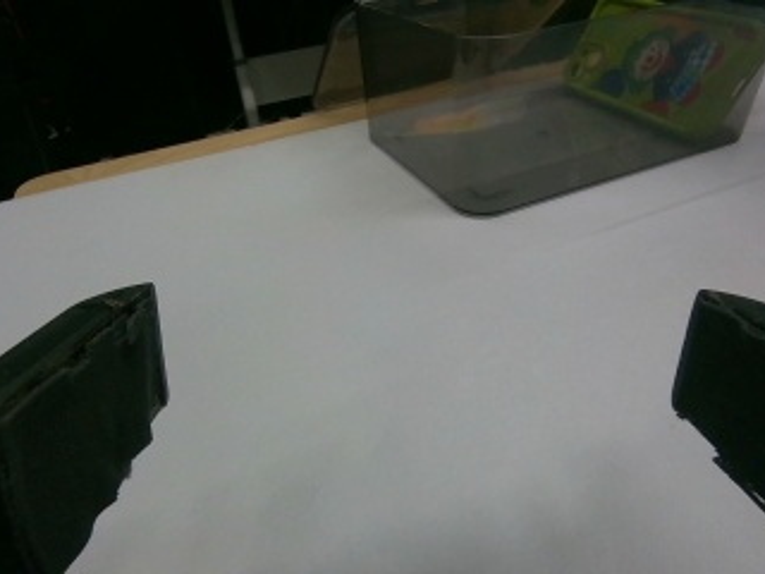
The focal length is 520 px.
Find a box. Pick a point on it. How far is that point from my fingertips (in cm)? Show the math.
Where the fingertips would meet: at (414, 321), depth: about 11.4 cm
Box: at (529, 104), depth: about 27.1 cm
Ahead = object depth - fingertip depth = 27.1 - 11.4 = 15.7 cm
Right of the fingertips: about 7.3 cm
Down from the fingertips: about -10.3 cm
Total distance = sqrt(ahead^2 + right^2 + down^2) = sqrt(15.7^2 + 7.3^2 + (-10.3)^2) = 20.1 cm
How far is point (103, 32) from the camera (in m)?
1.456
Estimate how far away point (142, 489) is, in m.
0.182
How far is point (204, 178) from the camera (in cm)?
38.4
